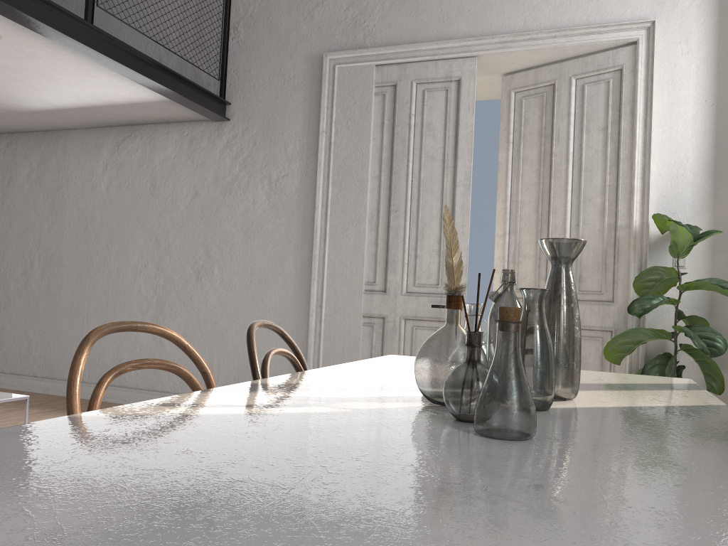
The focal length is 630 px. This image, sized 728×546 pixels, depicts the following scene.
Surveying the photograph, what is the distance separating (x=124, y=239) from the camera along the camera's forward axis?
561 cm

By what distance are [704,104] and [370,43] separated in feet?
7.86

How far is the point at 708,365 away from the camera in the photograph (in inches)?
144

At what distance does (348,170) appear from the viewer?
4873mm

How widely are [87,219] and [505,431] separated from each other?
557 cm

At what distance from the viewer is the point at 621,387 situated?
1829 millimetres

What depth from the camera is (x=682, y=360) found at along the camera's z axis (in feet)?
13.1

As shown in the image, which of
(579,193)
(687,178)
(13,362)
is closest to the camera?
(687,178)

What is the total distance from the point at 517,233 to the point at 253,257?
2.10 meters

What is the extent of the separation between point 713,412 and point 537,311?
0.49 metres

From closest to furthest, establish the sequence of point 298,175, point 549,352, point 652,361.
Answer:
point 549,352 < point 652,361 < point 298,175

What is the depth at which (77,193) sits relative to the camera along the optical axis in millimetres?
5829

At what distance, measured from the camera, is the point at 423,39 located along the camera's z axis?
4.72m

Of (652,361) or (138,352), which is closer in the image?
(652,361)

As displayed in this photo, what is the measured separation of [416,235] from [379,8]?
1791 millimetres

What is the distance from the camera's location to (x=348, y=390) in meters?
1.47

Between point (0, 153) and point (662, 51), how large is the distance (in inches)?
233

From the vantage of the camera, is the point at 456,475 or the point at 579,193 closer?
the point at 456,475

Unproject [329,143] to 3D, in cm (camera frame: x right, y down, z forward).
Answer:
(-27, -105, 494)

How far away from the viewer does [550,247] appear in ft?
4.95

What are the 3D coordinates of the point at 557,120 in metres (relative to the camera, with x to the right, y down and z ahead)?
(1.40, -1.14, 4.56)

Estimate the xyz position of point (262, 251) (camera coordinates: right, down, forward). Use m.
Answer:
(-0.82, -0.22, 5.11)

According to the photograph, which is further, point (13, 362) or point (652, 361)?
point (13, 362)
